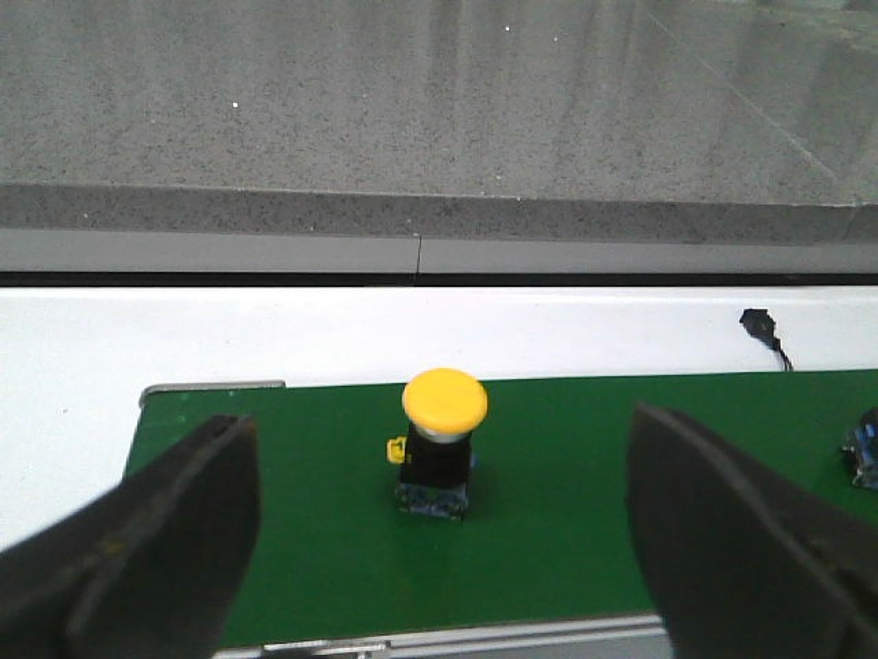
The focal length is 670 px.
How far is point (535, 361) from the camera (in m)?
0.533
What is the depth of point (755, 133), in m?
0.685
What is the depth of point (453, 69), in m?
0.761
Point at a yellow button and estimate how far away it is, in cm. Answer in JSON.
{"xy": [446, 401], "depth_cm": 31.0}
